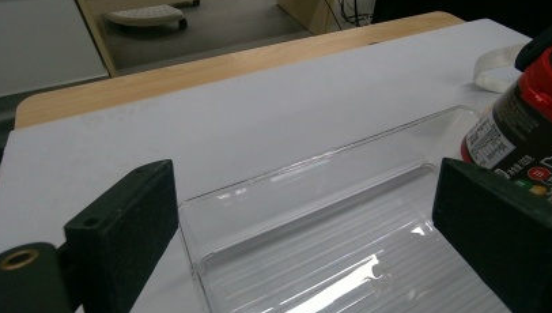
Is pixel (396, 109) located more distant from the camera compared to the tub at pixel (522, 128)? Yes.
